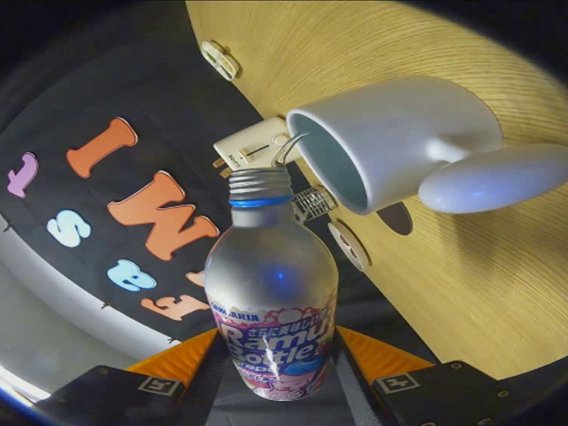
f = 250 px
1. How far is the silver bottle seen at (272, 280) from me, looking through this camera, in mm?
99 millimetres.
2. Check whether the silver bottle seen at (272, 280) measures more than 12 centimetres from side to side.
Nope.
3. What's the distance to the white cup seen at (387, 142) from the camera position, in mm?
90 millimetres.
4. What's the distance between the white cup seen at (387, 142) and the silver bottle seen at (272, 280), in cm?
8.3 centimetres.
